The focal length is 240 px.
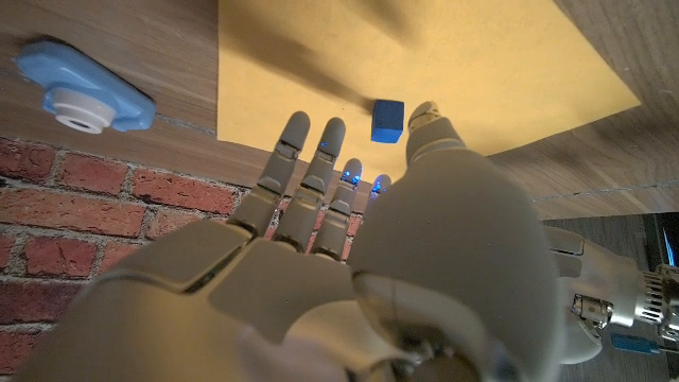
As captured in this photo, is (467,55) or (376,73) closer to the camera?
(467,55)

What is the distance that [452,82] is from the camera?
0.183 metres

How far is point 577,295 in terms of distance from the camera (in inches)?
9.24

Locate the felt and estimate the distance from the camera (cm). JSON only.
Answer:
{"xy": [446, 53], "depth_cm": 15.9}

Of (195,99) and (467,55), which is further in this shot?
(195,99)

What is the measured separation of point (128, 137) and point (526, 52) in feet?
1.549

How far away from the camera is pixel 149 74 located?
20.9 cm

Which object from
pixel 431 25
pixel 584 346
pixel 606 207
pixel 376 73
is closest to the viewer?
pixel 431 25

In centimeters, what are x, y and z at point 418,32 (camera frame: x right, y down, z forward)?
(4.7, -9.6, 14.7)

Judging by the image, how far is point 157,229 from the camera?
1.548ft

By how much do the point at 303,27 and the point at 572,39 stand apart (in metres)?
0.164

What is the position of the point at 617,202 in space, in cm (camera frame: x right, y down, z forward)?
(48.1, 0.5, 41.3)

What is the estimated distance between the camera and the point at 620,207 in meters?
0.441

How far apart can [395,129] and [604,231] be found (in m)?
1.779

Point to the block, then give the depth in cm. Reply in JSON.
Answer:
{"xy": [389, 119], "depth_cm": 20.8}

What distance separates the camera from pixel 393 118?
0.681 ft

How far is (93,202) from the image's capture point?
0.430m

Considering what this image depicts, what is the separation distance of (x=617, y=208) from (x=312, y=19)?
0.631m

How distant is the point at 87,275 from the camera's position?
0.415 metres
